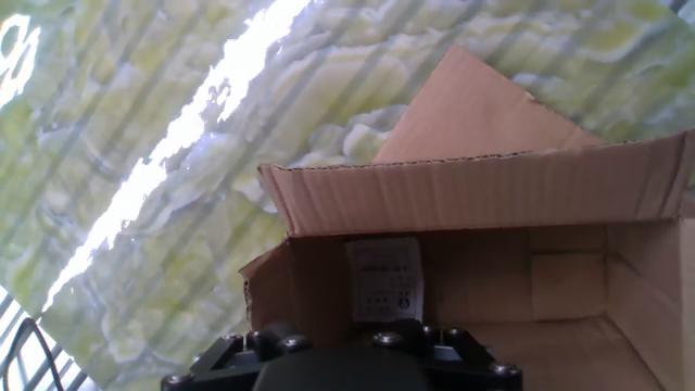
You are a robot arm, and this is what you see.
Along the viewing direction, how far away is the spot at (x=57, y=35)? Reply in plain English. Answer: In this image, the depth of the spot at (x=57, y=35) is roughly 49.6 cm.
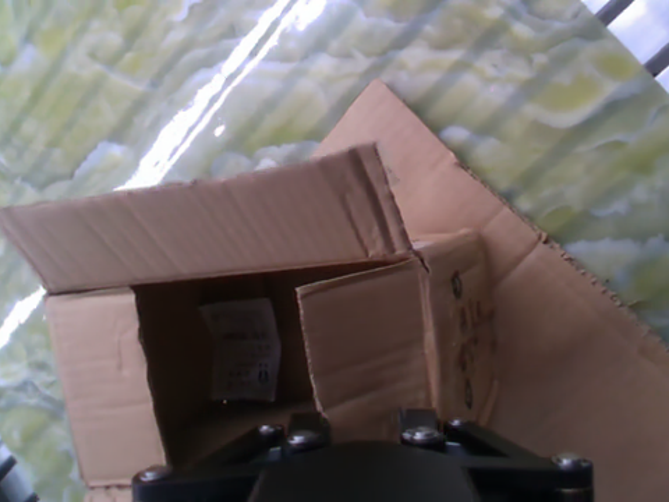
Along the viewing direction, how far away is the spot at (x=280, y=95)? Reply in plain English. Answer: In this image, the depth of the spot at (x=280, y=95) is roughly 44.0 cm.
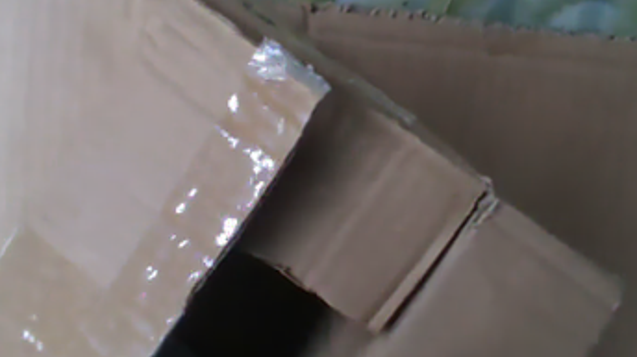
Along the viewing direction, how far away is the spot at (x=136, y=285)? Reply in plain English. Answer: In this image, the depth of the spot at (x=136, y=285) is roughly 22.1 cm.
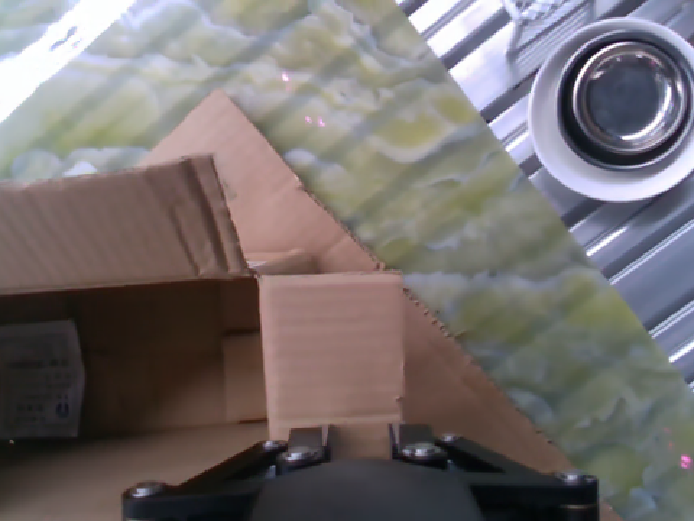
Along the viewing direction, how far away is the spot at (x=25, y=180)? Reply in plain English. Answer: In this image, the depth of the spot at (x=25, y=180) is roughly 42.5 cm.
